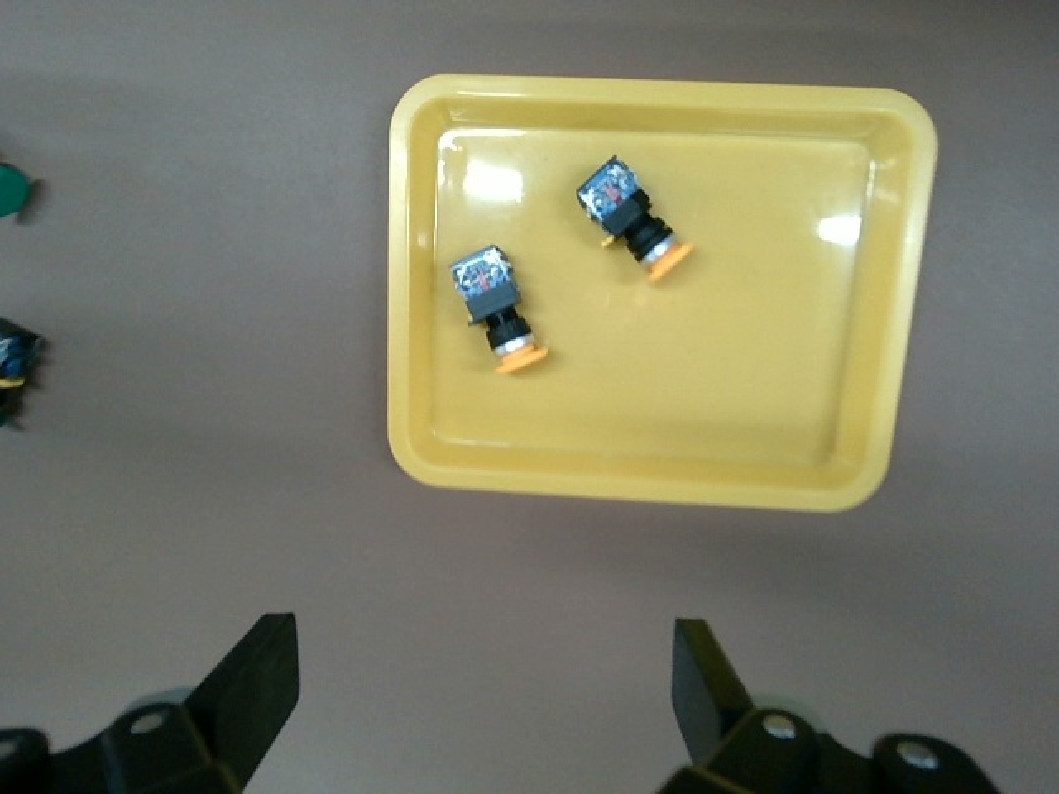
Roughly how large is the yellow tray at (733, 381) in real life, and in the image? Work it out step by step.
Physical size: about 34.4 cm
Edges: (389, 284), (911, 301)
Apparent size = sqrt((911 - 389)^2 + (301 - 284)^2) = 522 px
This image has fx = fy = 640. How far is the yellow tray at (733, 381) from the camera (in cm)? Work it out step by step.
Depth = focal length * physical size / apparent size = 640 * 34.4 / 522 = 42.2 cm
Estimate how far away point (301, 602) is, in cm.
51.1
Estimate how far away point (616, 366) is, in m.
0.461
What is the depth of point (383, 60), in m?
0.434
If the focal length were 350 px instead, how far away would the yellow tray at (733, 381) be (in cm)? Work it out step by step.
Depth = focal length * physical size / apparent size = 350 * 34.4 / 522 = 23.1 cm
